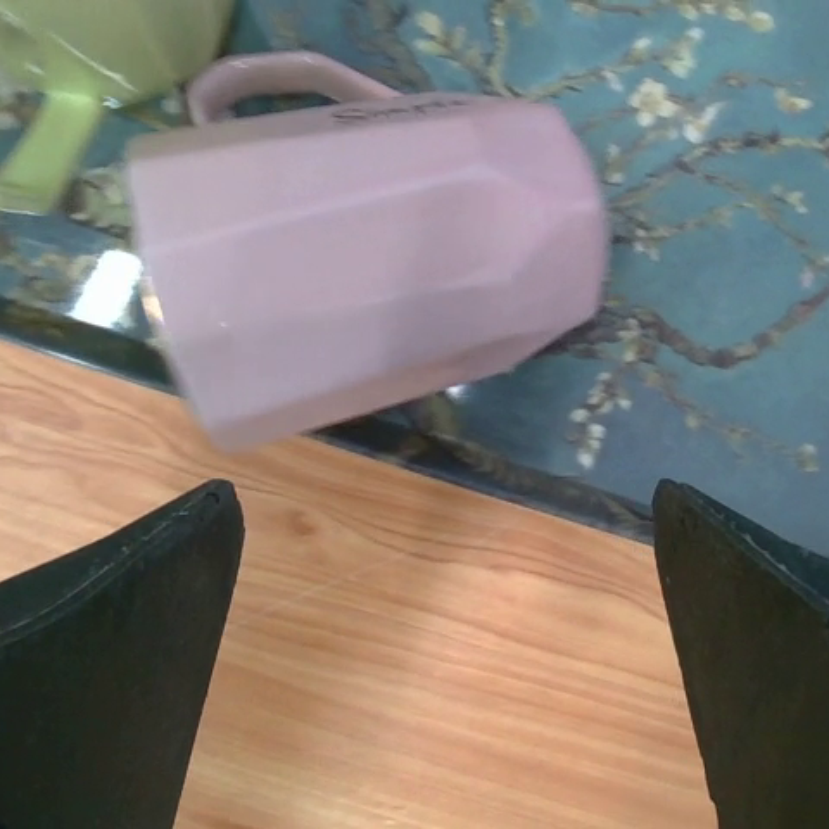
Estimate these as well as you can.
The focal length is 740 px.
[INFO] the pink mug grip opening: 4.4in
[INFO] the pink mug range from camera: 6.6in
